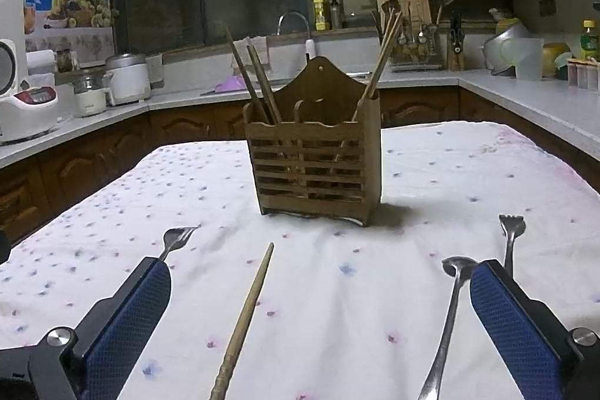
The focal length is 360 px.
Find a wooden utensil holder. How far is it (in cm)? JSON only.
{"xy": [309, 167], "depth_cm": 40.4}
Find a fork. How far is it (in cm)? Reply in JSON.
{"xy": [514, 225], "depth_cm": 33.7}
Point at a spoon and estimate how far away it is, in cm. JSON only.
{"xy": [458, 267], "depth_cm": 28.7}
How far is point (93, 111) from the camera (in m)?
1.498
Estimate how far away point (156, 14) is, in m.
2.191
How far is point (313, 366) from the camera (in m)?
0.206
